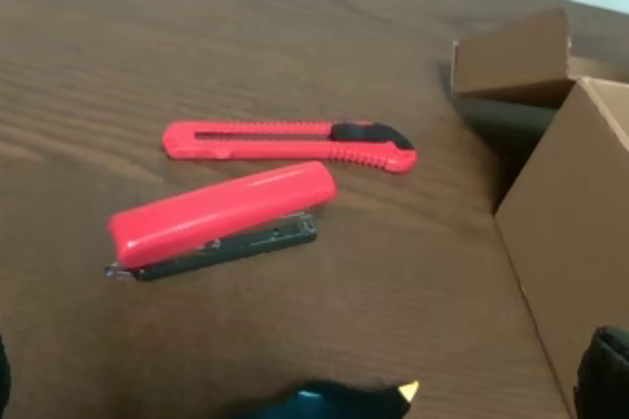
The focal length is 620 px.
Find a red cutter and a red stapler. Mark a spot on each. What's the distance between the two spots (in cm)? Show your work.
Red cutter: at (285, 138), depth: about 36.0 cm
Red stapler: at (222, 209), depth: about 27.0 cm
Difference across the image: about 4.1 cm
Depth difference = 36.0 - 27.0 = 9.0 cm
Total distance = sqrt(difference across the image^2 + depth difference^2) = sqrt(4.1^2 + 9.0^2) = 9.9 cm
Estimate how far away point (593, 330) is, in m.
0.27
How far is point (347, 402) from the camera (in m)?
0.24
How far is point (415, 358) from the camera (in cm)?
27.4
